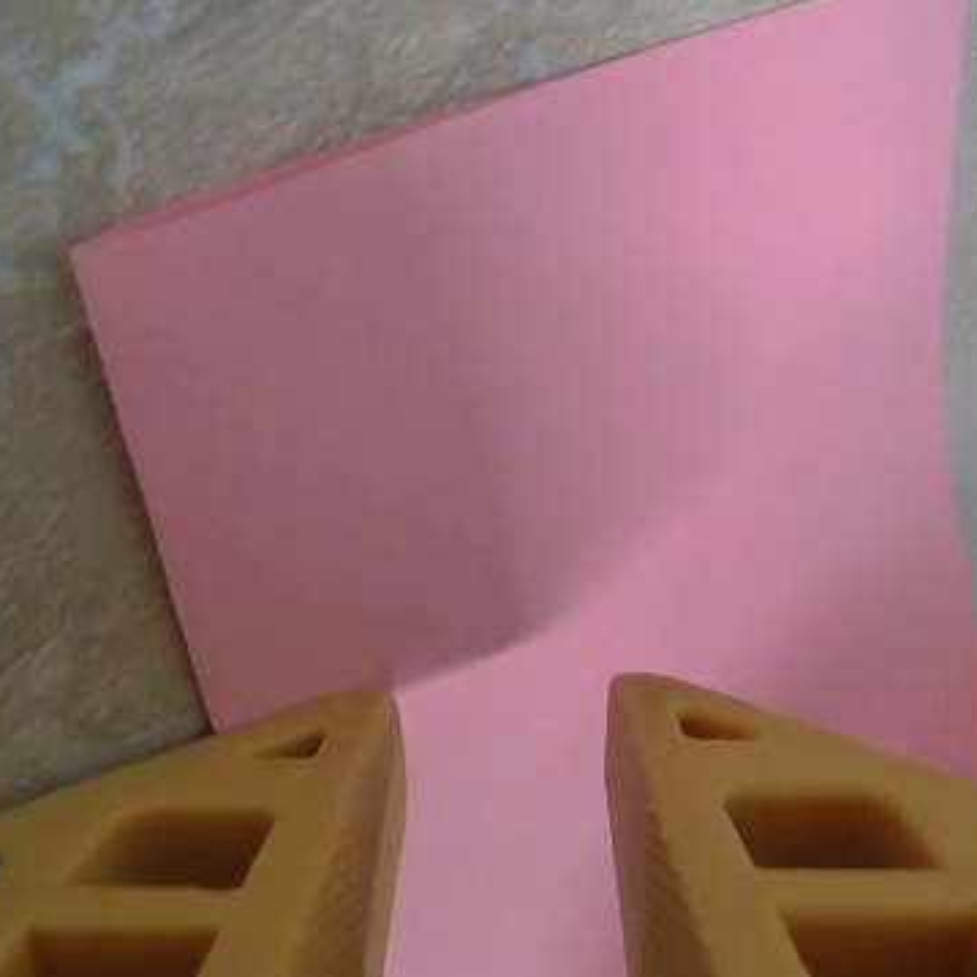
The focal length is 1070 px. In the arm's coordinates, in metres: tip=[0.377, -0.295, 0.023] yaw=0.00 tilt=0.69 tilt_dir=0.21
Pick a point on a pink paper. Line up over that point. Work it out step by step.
Pink paper: pixel (537, 395)
Where the gripper would land: (456, 694)
Error right in the image: about 0.008 m
Error up in the image: about 0.028 m
Image right, in the arm's axes = (cos(yaw), sin(yaw)) = (cos(0.00), sin(0.00)) = (1.000, 0.000)
Image up, in the arm's axes = (-sin(yaw), cos(yaw)) = (0.000, 1.000)
Move = error right * image right + error up * image up = 0.008 * (1.000, 0.000) + 0.028 * (0.000, 1.000) = (0.008, 0.028) m
Goal = tip + move = (0.377, -0.295) + (0.008, 0.028) = (0.385, -0.267) m
Distance to move = sqrt(0.008^2 + 0.028^2) = 0.029 m
Lined up before moving (within 0.02 m)? 0.029 >= 0.02, so no
